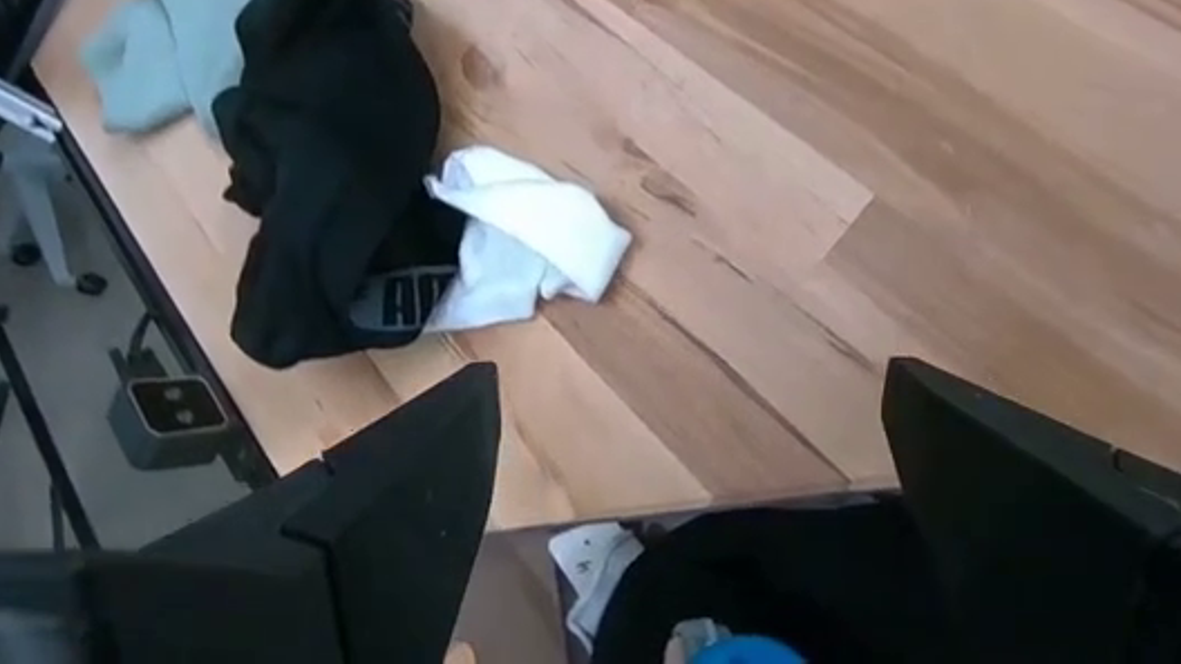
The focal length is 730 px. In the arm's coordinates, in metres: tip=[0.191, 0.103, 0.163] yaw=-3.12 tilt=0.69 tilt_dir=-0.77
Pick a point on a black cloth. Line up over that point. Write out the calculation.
Black cloth: at (325, 115)
Where the gripper would land: (918, 362)
Error right in the image ≈ -0.266 m
Error up in the image ≈ 0.122 m
Image right, in the arm's axes = (cos(yaw), sin(yaw)) = (cos(-3.12), sin(-3.12)) = (-1.000, -0.022)
Image up, in the arm's axes = (-sin(yaw), cos(yaw)) = (0.022, -1.000)
Move = error right × image right + error up × image up = -0.266 × (-1.000, -0.022) + 0.122 × (0.022, -1.000) = (0.269, -0.116) m
Goal = tip + move = (0.191, 0.103) + (0.269, -0.116) = (0.460, -0.013) m
Distance to move = √(0.269² + (-0.116)²) = 0.293 m
Already lined up (within 0.02 m)? 0.293 ≥ 0.02, so no
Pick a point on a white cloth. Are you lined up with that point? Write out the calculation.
White cloth: at (544, 242)
Where the gripper would land: (918, 362)
Error right in the image ≈ -0.149 m
Error up in the image ≈ 0.051 m
Image right, in the arm's axes = (cos(yaw), sin(yaw)) = (cos(-3.12), sin(-3.12)) = (-1.000, -0.022)
Image up, in the arm's axes = (-sin(yaw), cos(yaw)) = (0.022, -1.000)
Move = error right × image right + error up × image up = -0.149 × (-1.000, -0.022) + 0.051 × (0.022, -1.000) = (0.150, -0.048) m
Goal = tip + move = (0.191, 0.103) + (0.150, -0.048) = (0.341, 0.055) m
Distance to move = √(0.150² + (-0.048)²) = 0.157 m
Lined up (within 0.02 m)? 0.157 ≥ 0.02, so no
